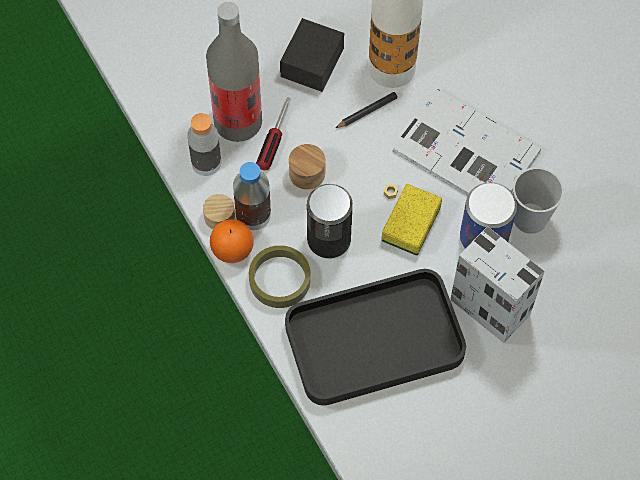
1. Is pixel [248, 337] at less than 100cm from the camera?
No.
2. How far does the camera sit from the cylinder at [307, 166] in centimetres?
229cm.
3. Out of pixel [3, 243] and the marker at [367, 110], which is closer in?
The marker at [367, 110].
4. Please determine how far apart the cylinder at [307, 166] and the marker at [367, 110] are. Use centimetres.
15cm.
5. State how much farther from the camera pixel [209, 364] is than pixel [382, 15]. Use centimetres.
79cm.
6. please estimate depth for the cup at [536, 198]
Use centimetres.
229cm.
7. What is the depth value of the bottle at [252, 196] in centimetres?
220cm.
